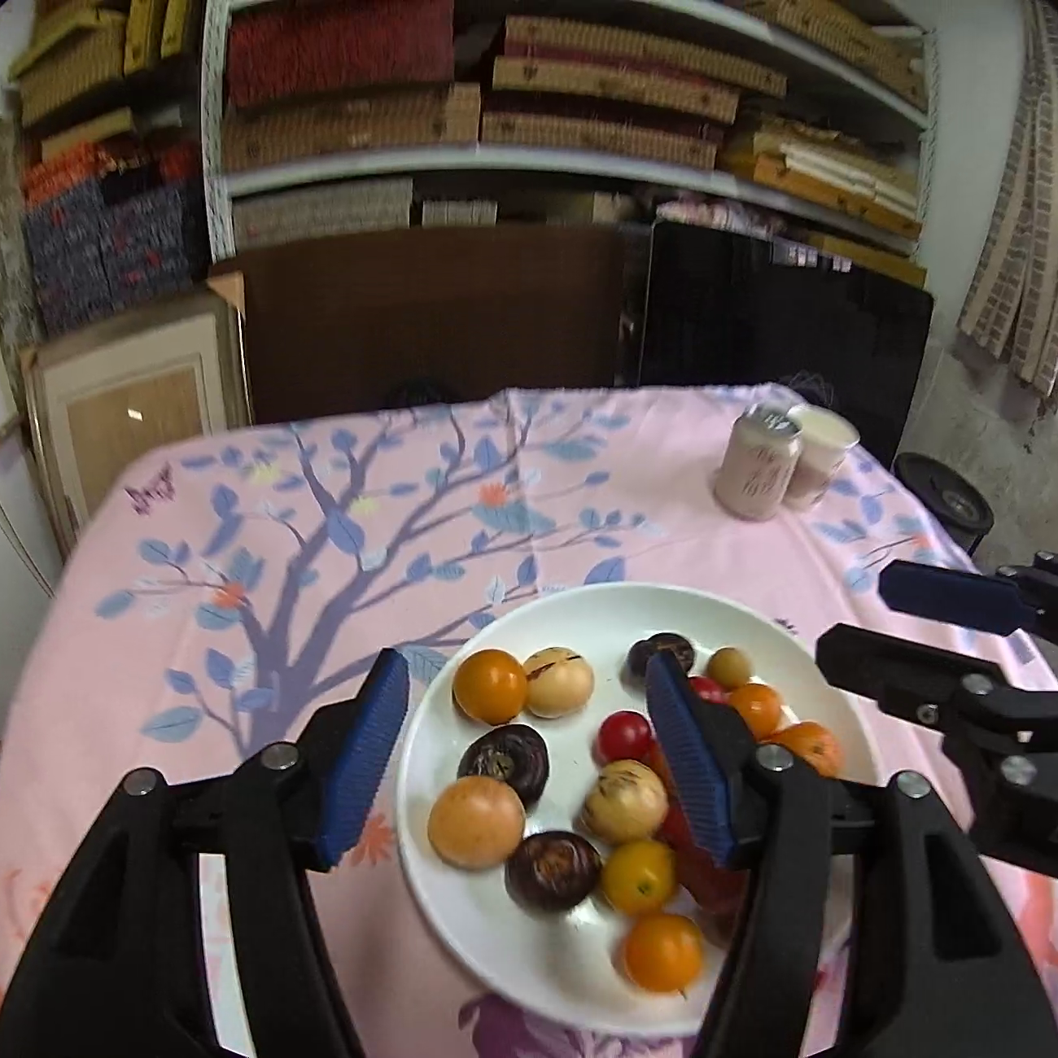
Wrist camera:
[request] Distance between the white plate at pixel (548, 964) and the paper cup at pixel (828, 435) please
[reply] 452 millimetres
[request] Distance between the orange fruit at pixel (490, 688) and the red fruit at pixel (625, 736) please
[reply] 72 millimetres
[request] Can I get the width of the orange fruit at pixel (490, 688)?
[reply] 38 millimetres
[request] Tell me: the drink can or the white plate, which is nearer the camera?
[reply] The white plate
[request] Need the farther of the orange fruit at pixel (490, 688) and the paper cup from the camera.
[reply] The paper cup
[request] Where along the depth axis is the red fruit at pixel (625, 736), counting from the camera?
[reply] 233 millimetres
